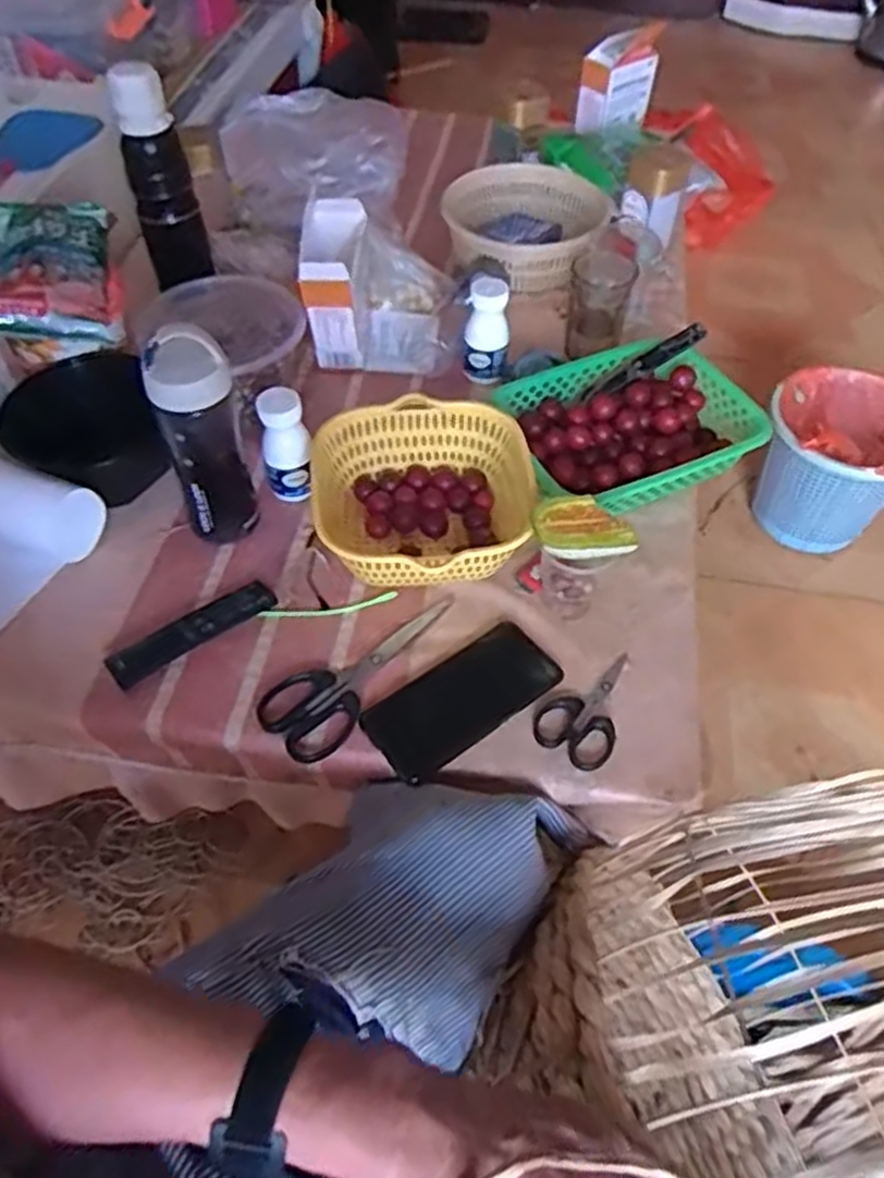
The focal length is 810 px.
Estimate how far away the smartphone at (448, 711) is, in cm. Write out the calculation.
Edge pixels: (383, 756), (536, 644)
Actual size across the view ≈ 15.7 cm
Size in the image = √((536 − 383)² + (756 − 644)²) = 190 px
Depth = focal length × actual size ÷ size in the image = 810 × 15.7 ÷ 190 = 66.9 cm
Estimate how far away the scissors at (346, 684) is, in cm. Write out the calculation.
Edge pixels: (290, 757), (450, 597)
Actual size across the view ≈ 19.1 cm
Size in the image = √((450 − 290)² + (757 − 597)²) = 226 px
Depth = focal length × actual size ÷ size in the image = 810 × 19.1 ÷ 226 = 68.5 cm
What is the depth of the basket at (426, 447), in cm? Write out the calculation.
Edge pixels: (310, 491), (538, 491)
Actual size across the view ≈ 21.3 cm
Size in the image = 538 − 310 = 228 px
Depth = focal length × actual size ÷ size in the image = 810 × 21.3 ÷ 228 = 75.7 cm
